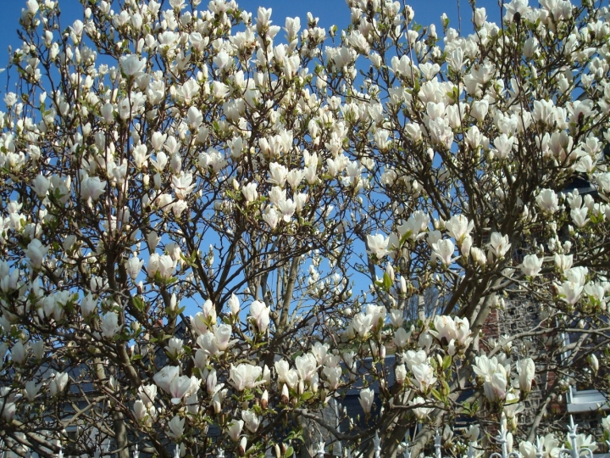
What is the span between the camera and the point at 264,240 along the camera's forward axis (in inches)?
181

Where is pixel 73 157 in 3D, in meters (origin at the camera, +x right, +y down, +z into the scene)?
(-1.63, -0.50, 3.78)

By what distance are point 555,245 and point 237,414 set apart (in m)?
3.12

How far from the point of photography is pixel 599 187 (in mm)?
3178

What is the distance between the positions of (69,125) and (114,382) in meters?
1.93

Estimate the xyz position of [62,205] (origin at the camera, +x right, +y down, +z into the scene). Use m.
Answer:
(-1.43, -0.14, 3.17)

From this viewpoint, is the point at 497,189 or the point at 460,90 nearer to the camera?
the point at 460,90

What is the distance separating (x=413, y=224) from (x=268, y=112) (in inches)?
60.7

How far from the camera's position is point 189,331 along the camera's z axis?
146 inches

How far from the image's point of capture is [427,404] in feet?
8.29

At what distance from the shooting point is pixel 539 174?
12.1ft

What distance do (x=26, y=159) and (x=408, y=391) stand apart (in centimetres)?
330

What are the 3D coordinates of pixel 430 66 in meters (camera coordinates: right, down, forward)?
(0.93, -1.20, 3.95)

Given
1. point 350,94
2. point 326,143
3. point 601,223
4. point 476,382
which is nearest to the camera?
point 476,382

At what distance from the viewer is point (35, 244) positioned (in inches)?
111

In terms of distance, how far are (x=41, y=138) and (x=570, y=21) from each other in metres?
4.10

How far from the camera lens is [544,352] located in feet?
18.7

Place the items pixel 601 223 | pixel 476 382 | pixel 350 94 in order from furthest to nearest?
pixel 350 94, pixel 601 223, pixel 476 382

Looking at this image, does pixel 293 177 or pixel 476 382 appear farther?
pixel 293 177

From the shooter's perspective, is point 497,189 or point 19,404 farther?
point 497,189

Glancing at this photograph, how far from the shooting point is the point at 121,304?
3.53 metres

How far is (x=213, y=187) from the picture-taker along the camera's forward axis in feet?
12.3

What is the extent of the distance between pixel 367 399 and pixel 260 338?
912 mm
